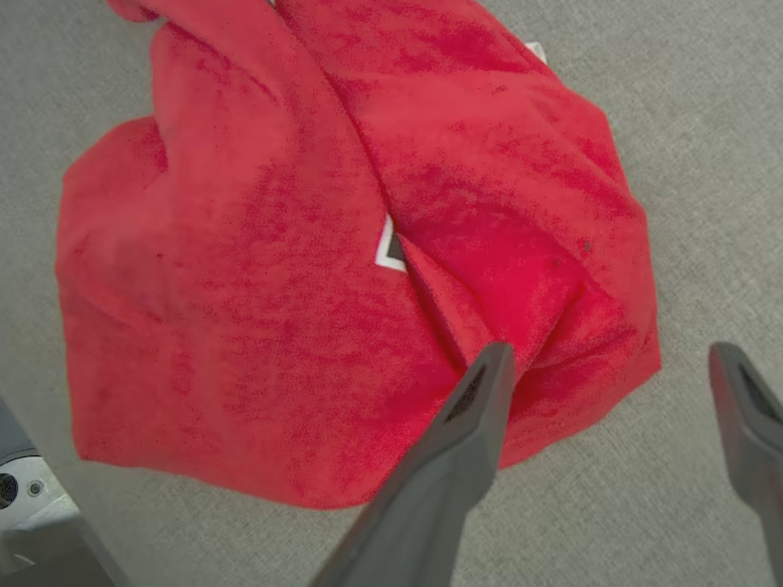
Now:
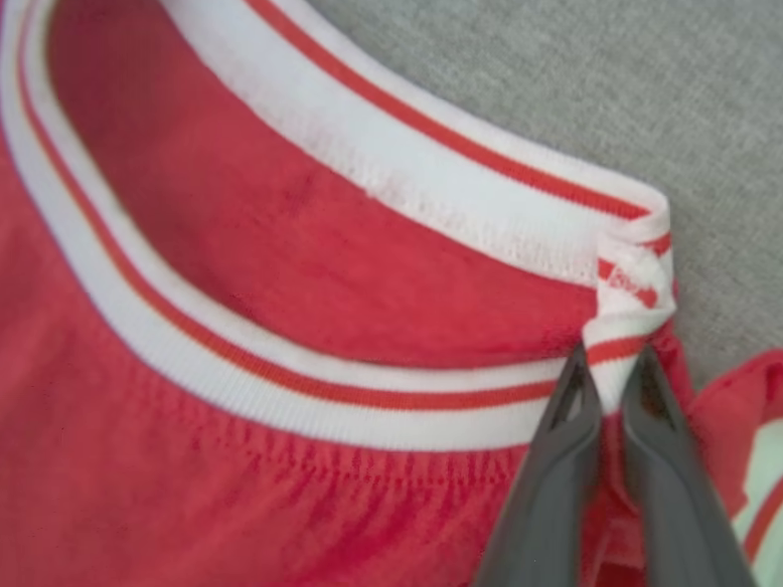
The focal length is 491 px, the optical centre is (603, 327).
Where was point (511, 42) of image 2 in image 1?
out of view
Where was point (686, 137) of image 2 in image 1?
out of view
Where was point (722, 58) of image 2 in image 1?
out of view
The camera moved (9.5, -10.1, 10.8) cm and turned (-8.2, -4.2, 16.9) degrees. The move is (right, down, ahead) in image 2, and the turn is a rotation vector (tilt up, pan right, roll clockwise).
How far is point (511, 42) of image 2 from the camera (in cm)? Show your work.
In image 1: out of view, so can't triangulate
Depth: about 9.7 cm
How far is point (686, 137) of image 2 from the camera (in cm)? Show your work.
In image 1: out of view, so can't triangulate
Depth: about 10.0 cm
